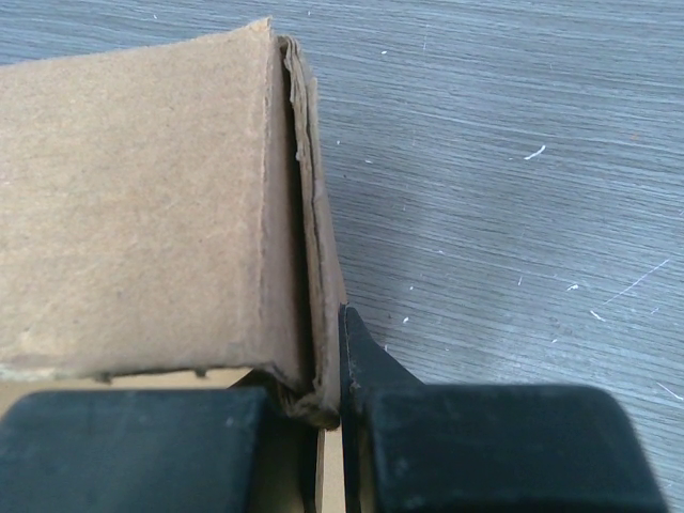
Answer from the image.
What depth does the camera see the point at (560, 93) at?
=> Approx. 22.0 centimeters.
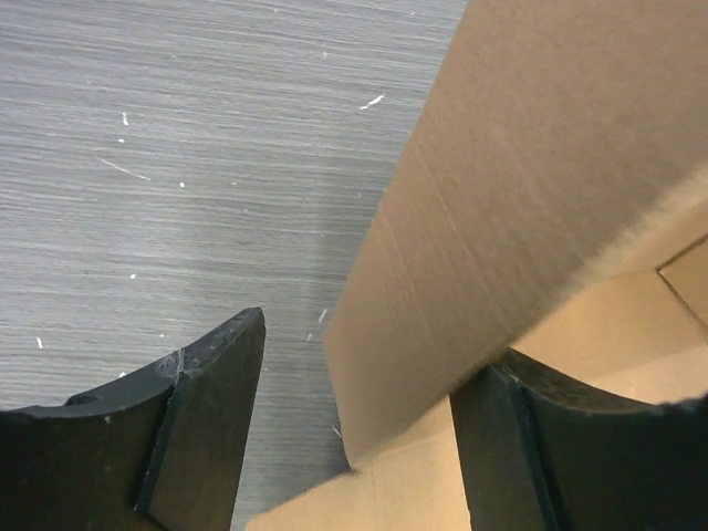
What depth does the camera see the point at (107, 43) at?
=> Approx. 32.8 centimeters.
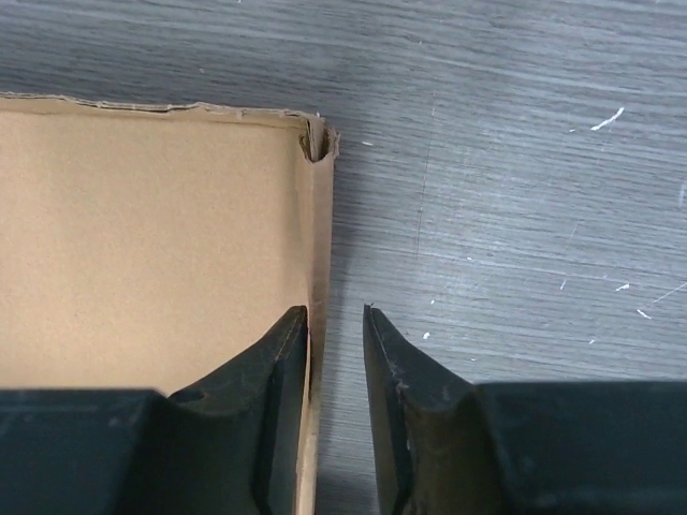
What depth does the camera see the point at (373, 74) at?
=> Approx. 15.2 centimeters.
